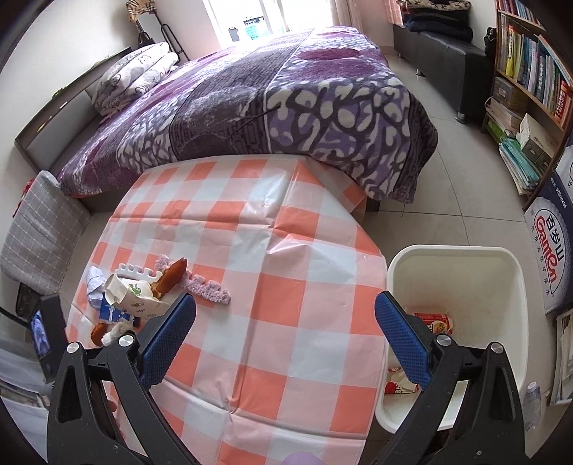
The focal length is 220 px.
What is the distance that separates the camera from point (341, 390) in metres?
0.176

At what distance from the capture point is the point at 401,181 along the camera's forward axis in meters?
0.392

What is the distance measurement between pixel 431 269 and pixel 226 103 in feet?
1.571

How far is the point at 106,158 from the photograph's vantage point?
1.844 feet

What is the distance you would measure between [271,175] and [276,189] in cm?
3.7

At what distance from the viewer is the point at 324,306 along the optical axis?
23.1 cm

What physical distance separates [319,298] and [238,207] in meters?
0.181

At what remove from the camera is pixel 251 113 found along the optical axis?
38.6cm

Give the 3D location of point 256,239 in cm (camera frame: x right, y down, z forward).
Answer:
(-3.9, 0.7, 29.0)

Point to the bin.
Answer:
(516,286)

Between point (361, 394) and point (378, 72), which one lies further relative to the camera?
point (378, 72)

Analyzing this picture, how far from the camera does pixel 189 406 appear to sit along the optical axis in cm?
19.0

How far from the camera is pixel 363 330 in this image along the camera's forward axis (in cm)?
20.3

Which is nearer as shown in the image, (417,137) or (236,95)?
(417,137)

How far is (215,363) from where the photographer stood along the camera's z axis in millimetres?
219

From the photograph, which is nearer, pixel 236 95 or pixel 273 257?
pixel 273 257

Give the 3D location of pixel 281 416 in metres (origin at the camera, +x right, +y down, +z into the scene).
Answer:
(-0.005, 0.192, 0.173)

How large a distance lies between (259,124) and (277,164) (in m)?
0.098
